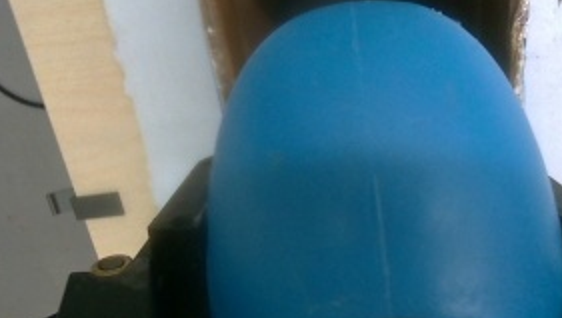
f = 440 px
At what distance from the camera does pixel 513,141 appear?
approximately 7.3 centimetres
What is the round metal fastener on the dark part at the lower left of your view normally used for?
It is normally used to hold parts together.
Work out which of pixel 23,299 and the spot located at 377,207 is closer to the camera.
the spot located at 377,207
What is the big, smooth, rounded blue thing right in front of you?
It looks like a blue plastic object with a rounded end and a faint seam line, but its exact identity isn't clear.
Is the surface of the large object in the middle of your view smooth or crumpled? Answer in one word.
Smooth
